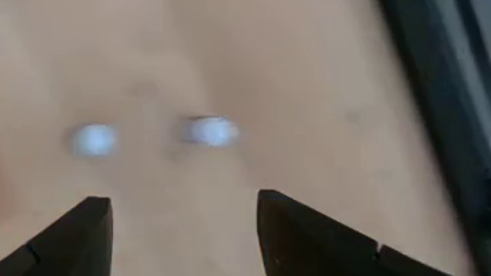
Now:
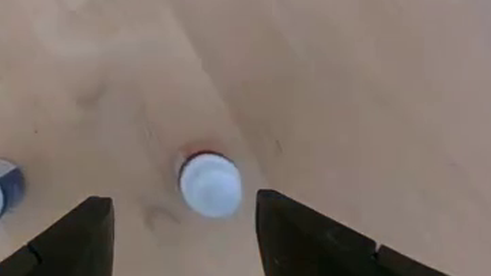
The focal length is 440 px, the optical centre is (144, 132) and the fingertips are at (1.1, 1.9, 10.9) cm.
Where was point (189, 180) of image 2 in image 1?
[196, 129]
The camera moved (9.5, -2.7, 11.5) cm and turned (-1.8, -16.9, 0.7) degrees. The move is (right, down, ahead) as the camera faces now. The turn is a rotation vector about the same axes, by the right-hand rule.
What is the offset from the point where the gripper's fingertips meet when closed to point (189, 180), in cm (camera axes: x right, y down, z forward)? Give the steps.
In image 1: (196, 129)
Lens distortion: small
With the camera's turn undone = (196, 129) rotated by (1.8, 16.9, -0.7) degrees = (337, 113)
Shift in x = 337 - 189 = 148 px
Pixels from centre = 337 - 144 = 193 px
Depth = (focal length * move right - pixels from centre * move ahead) / shift = (440 * 9.5 - 193 * 11.5) / 148 = (4180 - 2219.5) / 148 = 1960.5 / 148 = 13.2 cm
Right of the camera = (x - centre x) * depth / focal length = (189 - 144) * 13.2 / 440 = 1.4 cm
Down from the camera = (y - centre y) * depth / focal length = (180 - 132) * 13.2 / 440 = 1.4 cm
From the fingertips = (right, down, depth) - fingertips = (1.4, 1.4, 13.2) - (1.1, 1.9, 10.9) = (0.3, -0.5, 2.3) cm
If I closed now, would that point be between the fingertips? no
